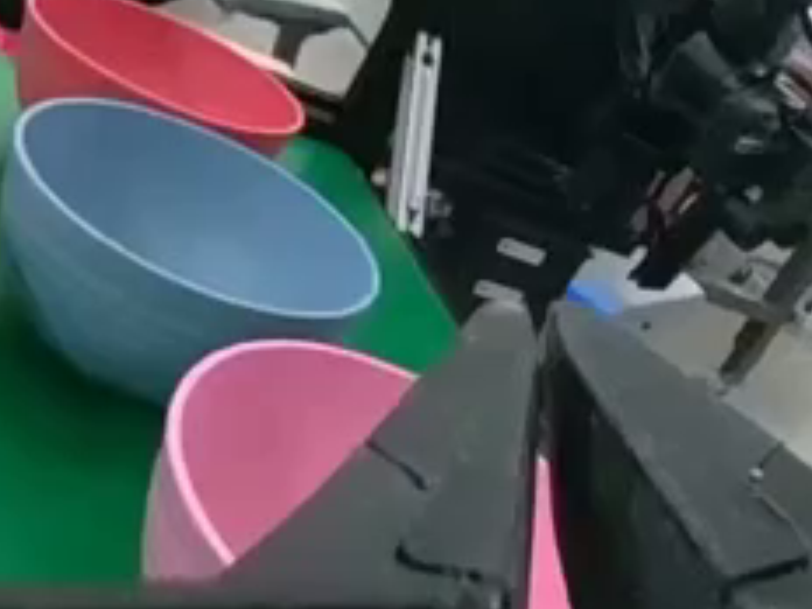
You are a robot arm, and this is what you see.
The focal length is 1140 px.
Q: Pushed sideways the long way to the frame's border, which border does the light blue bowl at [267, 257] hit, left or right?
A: right
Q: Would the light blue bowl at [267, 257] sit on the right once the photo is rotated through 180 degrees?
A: yes
